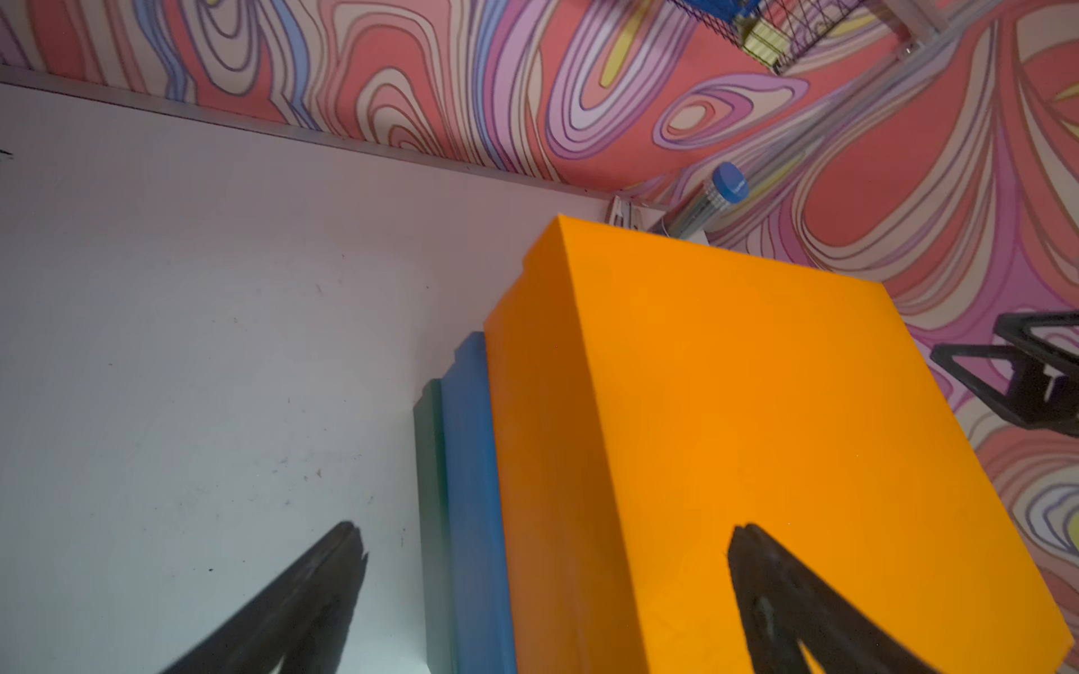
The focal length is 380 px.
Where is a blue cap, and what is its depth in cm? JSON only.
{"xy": [728, 178], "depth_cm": 59.7}
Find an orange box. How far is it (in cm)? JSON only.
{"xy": [713, 389], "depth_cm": 17.9}
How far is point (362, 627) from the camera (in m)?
0.366
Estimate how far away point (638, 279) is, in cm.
18.3
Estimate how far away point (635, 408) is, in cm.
15.5
